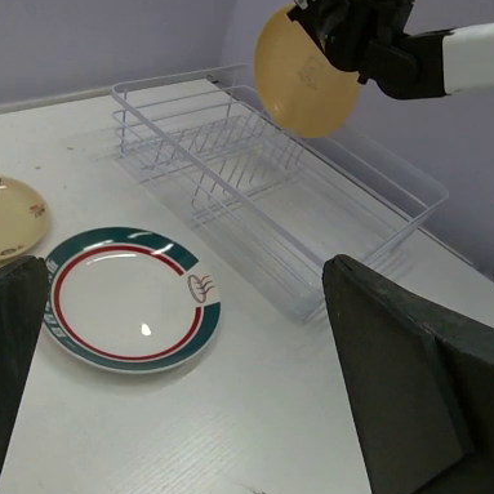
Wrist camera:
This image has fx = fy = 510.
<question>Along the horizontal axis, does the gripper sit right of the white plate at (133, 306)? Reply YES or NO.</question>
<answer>YES</answer>
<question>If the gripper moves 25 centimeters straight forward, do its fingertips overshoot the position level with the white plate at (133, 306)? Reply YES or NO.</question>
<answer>YES</answer>
